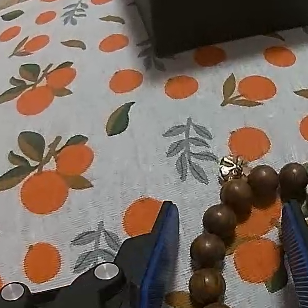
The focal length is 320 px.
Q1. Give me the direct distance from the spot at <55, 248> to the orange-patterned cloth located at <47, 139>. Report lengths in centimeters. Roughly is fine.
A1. In the real scene, the spot at <55, 248> and the orange-patterned cloth located at <47, 139> are separated by 6 centimetres, point to point.

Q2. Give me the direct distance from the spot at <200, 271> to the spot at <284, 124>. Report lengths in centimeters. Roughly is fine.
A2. In the real scene, the spot at <200, 271> and the spot at <284, 124> are separated by 9 centimetres, point to point.

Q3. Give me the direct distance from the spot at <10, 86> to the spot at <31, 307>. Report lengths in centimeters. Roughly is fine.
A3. In the real scene, the spot at <10, 86> and the spot at <31, 307> are separated by 17 centimetres, point to point.

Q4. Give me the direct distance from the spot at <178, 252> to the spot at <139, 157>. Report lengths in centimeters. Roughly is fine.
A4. In the real scene, the spot at <178, 252> and the spot at <139, 157> are separated by 5 centimetres, point to point.

